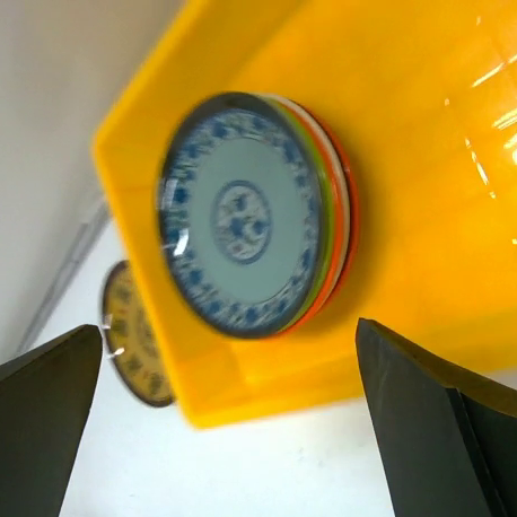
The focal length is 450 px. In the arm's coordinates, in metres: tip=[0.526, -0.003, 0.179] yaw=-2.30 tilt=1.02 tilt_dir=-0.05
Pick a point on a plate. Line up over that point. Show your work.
Plate: pixel (243, 228)
Spot straight below the gripper: (420, 280)
Gap right in the picture ≈ -0.095 m
Gap up in the picture ≈ 0.028 m
Picture right, in the arm's axes = (cos(yaw), sin(yaw)) = (cos(-2.30), sin(-2.30)) = (-0.666, -0.746)
Picture up, in the arm's axes = (-sin(yaw), cos(yaw)) = (0.746, -0.666)
Move = gap right × picture right + gap up × picture up = -0.095 × (-0.666, -0.746) + 0.028 × (0.746, -0.666) = (0.084, 0.052) m
Target = tip + move = (0.526, -0.003) + (0.084, 0.052) = (0.610, 0.049) m
Length of the move = √(0.084² + 0.052²) = 0.099 m
Lined up to begin with (within 0.02 m)? 0.099 ≥ 0.02, so no
